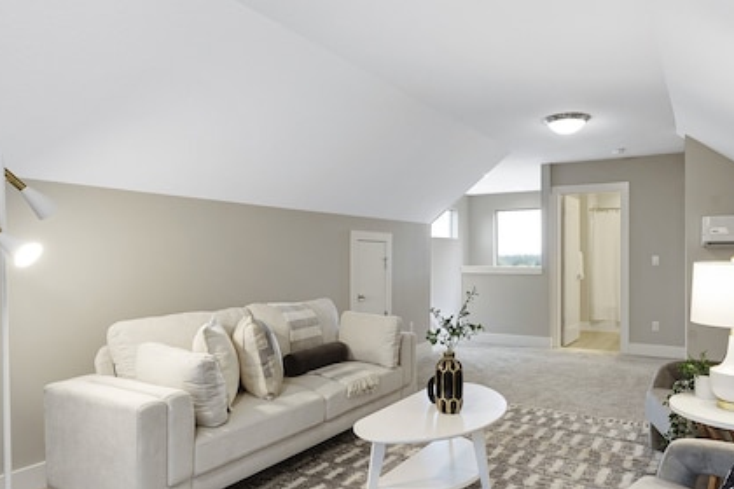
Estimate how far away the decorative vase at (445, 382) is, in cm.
277.3
